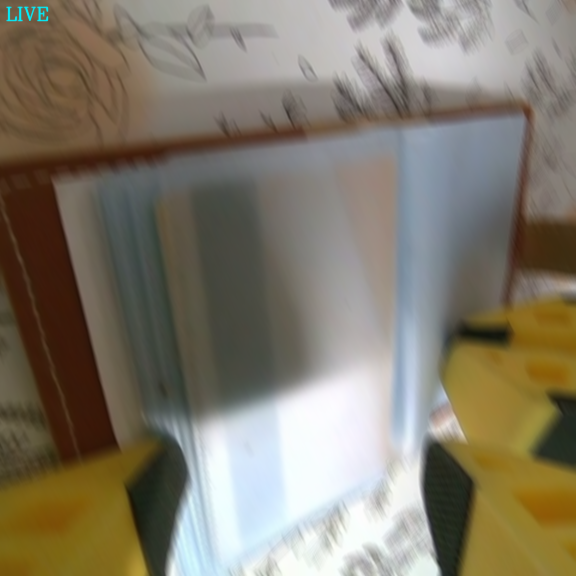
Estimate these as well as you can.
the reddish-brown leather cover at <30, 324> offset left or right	4.4 cm to the left
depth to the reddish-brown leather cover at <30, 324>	7.4 cm
